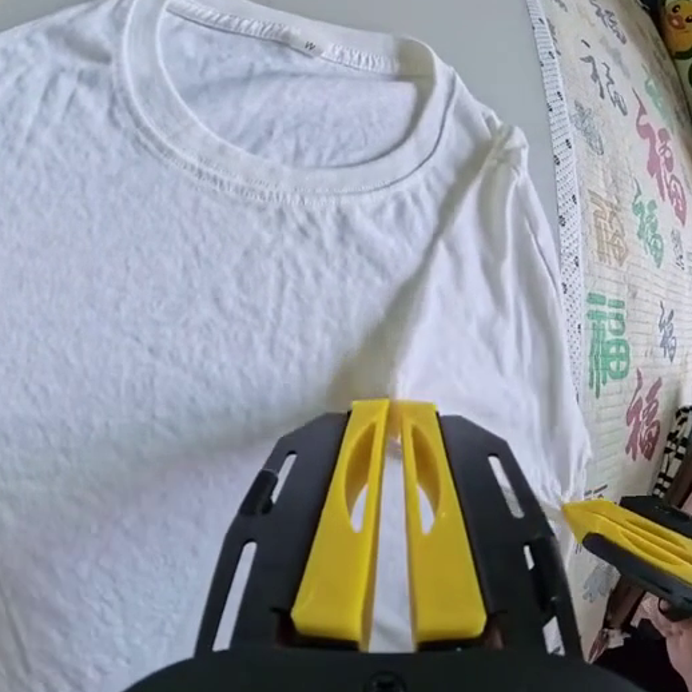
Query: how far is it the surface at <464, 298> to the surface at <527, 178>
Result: about 12.4 cm
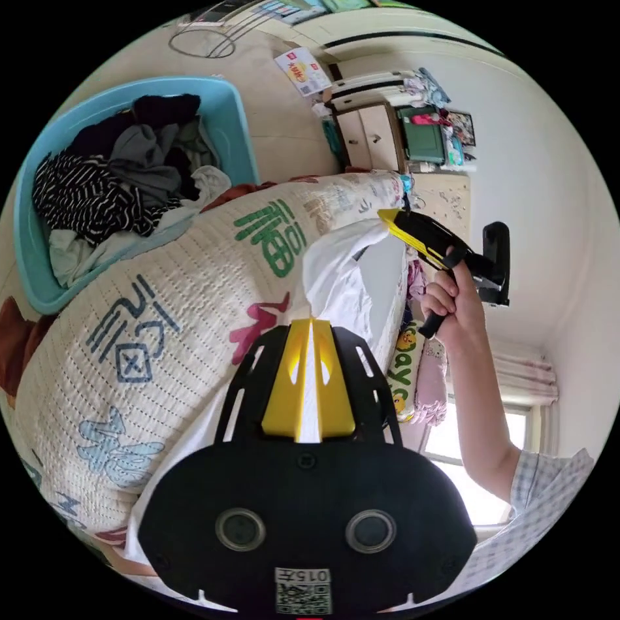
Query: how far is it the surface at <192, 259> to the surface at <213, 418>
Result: about 15.4 cm
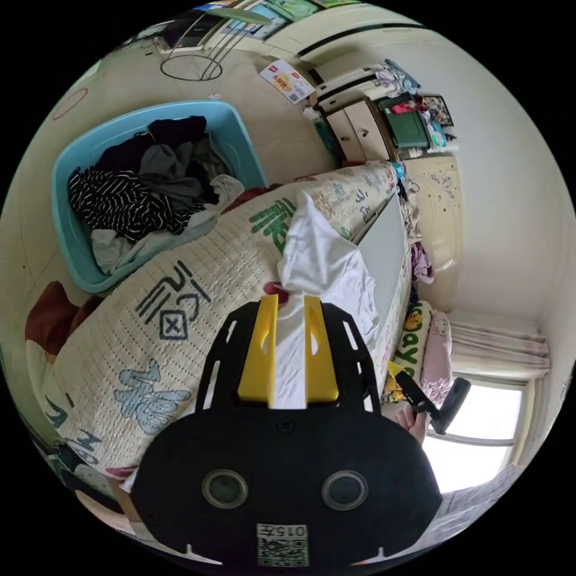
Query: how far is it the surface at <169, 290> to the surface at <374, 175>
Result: about 85.6 cm
